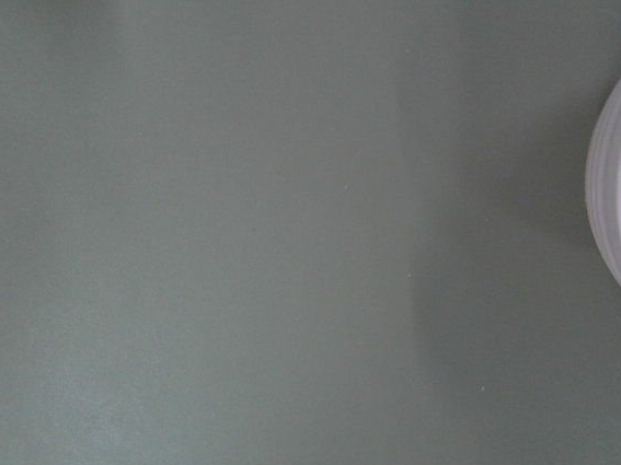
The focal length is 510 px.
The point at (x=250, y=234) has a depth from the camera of 0.315 m.
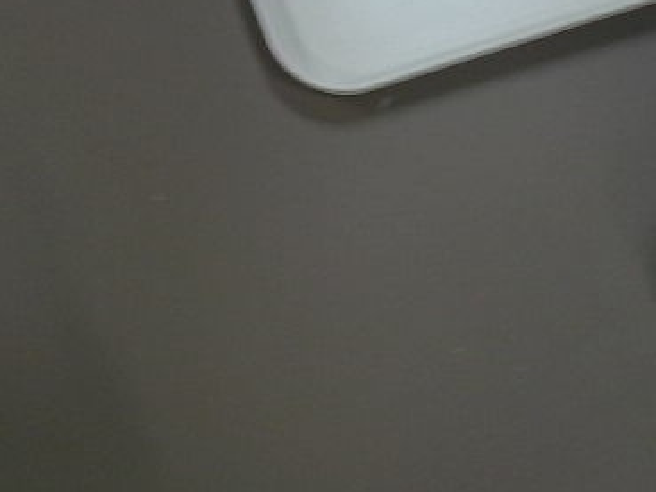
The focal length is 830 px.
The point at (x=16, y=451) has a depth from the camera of 0.338 m.
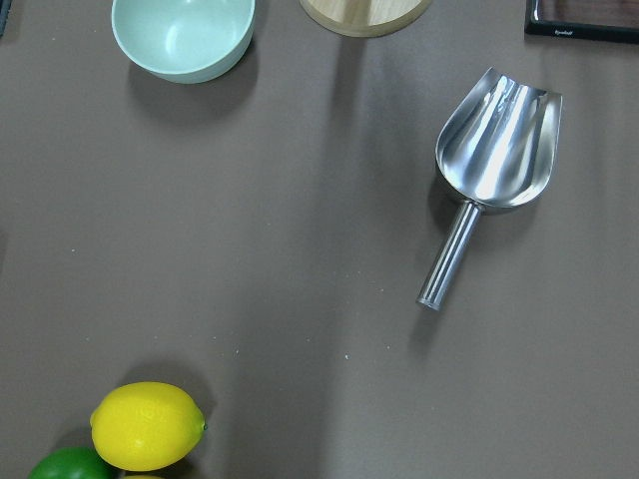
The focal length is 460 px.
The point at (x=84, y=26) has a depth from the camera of 0.494 m.
